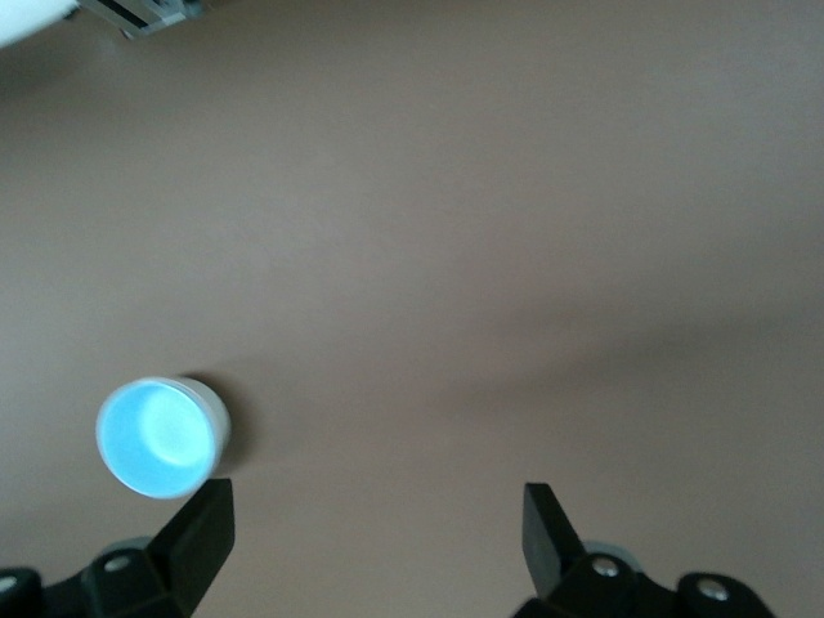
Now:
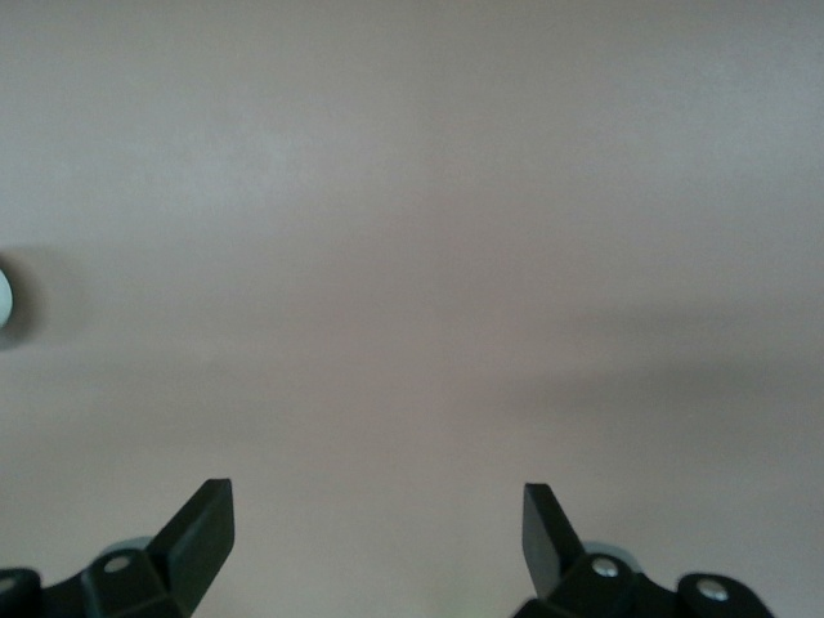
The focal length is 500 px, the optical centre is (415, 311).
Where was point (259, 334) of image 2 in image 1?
[506, 399]
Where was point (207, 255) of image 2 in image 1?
[435, 324]
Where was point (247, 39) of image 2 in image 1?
[443, 86]
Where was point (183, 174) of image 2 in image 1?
[394, 243]
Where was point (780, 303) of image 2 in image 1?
out of view
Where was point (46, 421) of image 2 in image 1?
[281, 543]
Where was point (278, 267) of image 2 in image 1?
[517, 320]
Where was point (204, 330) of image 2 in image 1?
[442, 408]
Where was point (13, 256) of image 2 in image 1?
[223, 373]
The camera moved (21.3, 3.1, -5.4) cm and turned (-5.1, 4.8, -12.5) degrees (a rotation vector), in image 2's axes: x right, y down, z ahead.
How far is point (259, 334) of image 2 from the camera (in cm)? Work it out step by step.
In image 1: (506, 399)
Lens distortion: small
Corrected for the turn = (506, 399) rotated by (5.1, -4.8, 12.5) degrees = (447, 366)
Shift in x = 447 - 259 = 188 px
Pixels from centre = 447 - 415 = 32 px
Depth = (focal length · move right - pixels from centre · move ahead) / shift = (500 · 21.3 - 32 · (-5.4)) / 188 = (10650 - (-172.8)) / 188 = 10822.8 / 188 = 57.6 cm
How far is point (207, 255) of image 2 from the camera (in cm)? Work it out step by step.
In image 1: (435, 324)
Lens distortion: small
Corrected for the turn = (435, 324) rotated by (5.1, -4.8, 12.5) degrees = (395, 279)
Shift in x = 395 - 207 = 188 px
Pixels from centre = 395 - 415 = -20 px
Depth = (focal length · move right - pixels from centre · move ahead) / shift = (500 · 21.3 - (-20) · (-5.4)) / 188 = (10650 - 108) / 188 = 10542 / 188 = 56.1 cm
